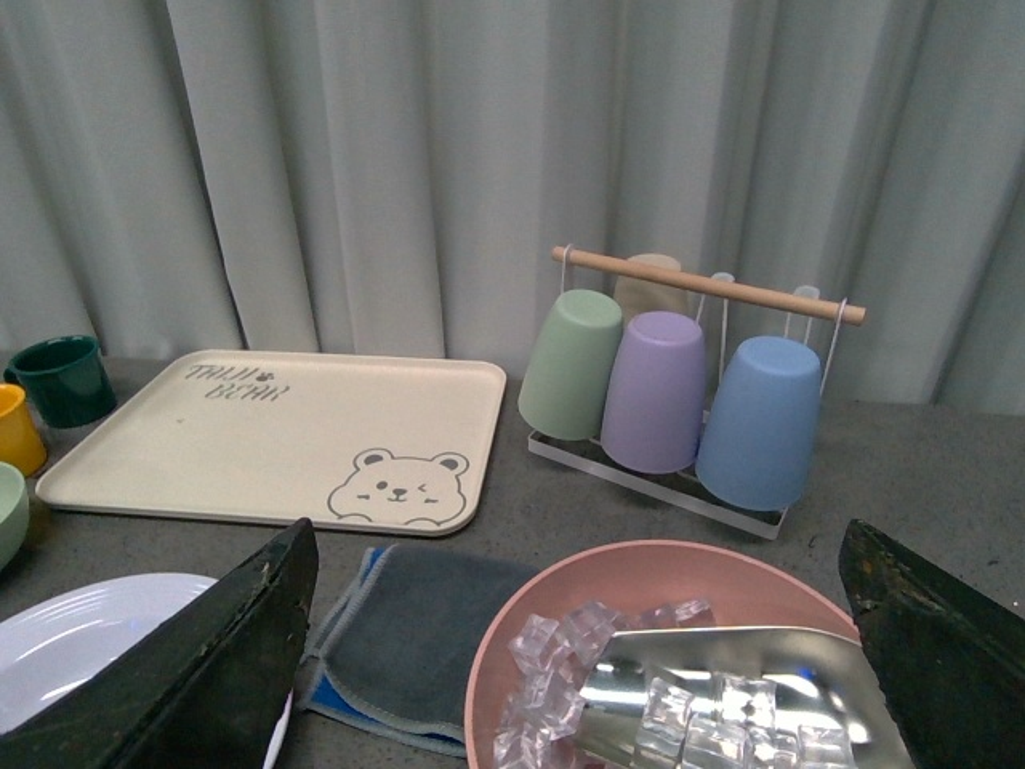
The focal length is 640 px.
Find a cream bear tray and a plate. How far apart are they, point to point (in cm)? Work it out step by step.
Cream bear tray: pixel (346, 441), depth ≈ 61.2 cm
Plate: pixel (55, 644), depth ≈ 39.6 cm
Gap in the image plane ≈ 16.9 cm
Depth gap = 61.2 − 39.6 = 21.6 cm
Total distance = √(gap in the image plane² + depth gap²) = √(16.9² + 21.6²) = 27.4 cm
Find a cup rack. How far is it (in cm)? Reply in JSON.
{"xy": [681, 489], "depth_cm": 52.3}
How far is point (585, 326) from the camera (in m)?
0.475
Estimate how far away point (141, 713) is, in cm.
6.2
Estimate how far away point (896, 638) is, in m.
0.087
